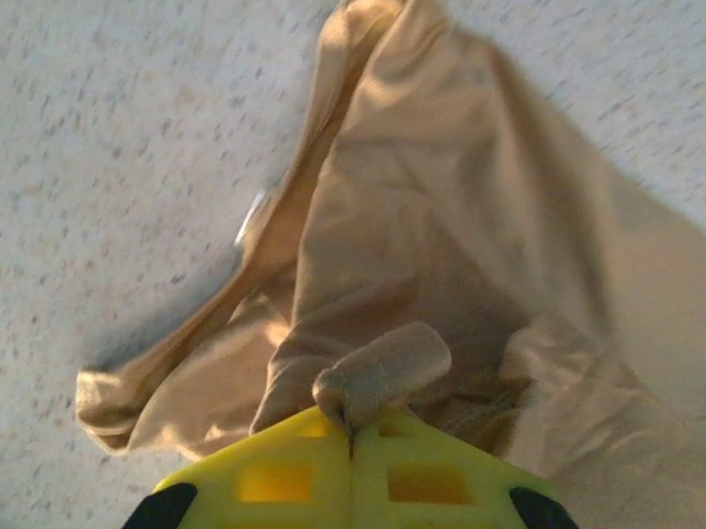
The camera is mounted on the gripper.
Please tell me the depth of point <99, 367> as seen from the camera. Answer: 21.6cm.
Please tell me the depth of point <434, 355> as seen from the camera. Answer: 8.8cm.
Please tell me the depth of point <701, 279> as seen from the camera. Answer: 23.2cm.
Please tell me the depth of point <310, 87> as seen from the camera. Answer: 20.6cm.
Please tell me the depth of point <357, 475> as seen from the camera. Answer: 6.6cm.
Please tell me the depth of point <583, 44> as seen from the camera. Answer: 21.2cm.
